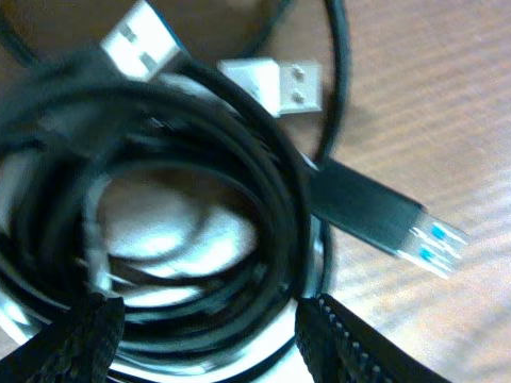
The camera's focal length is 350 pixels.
For the TCP to aim directly at the white plug at x=278, y=87, the required in-plane correction is two centimetres to the right and five centimetres up.
For the TCP to aim directly at the black plug at x=379, y=213, the required in-plane correction is six centimetres to the right and one centimetre up.
For the TCP to aim directly at the silver plug at x=138, y=38, the required in-plane correction is two centimetres to the left and seven centimetres up.
The axial distance from the jaws to the silver plug at x=138, y=38 is three centimetres.
Moving straight along its axis, the tool tip reaches the level of the black plug at x=379, y=213 after four centimetres.
